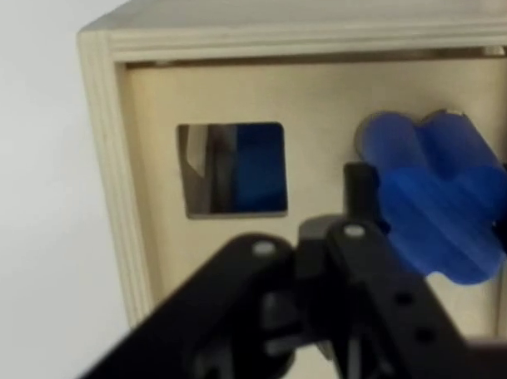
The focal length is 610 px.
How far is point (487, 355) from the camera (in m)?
0.093
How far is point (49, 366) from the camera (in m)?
0.394
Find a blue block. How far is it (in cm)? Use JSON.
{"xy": [443, 234], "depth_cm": 15.7}
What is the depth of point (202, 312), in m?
0.100
